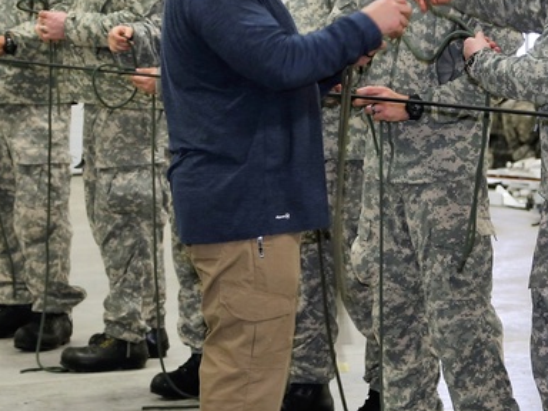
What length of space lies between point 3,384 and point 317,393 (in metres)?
1.40

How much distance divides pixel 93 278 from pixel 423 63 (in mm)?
4078

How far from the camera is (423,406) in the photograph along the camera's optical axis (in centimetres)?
474

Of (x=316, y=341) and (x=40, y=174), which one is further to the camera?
(x=40, y=174)

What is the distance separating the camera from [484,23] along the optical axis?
4448 mm

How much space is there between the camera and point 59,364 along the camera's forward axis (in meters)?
6.35

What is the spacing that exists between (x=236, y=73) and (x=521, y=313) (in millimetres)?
3549

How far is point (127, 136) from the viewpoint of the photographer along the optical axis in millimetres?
6032

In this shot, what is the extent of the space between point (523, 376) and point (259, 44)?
268 cm

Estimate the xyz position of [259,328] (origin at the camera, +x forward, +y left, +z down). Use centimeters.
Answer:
(394, 4, 30)

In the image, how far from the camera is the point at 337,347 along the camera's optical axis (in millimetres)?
5877

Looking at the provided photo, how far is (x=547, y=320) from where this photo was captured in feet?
13.1

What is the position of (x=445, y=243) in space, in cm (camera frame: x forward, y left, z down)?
(442, -48, 11)

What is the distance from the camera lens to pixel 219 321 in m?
3.97

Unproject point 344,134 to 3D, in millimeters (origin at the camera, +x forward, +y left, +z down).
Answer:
(4446, -197, -197)

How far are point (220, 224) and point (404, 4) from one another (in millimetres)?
696

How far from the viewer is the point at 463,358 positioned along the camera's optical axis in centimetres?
446

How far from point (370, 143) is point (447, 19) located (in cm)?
60

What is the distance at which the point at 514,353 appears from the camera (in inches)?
253
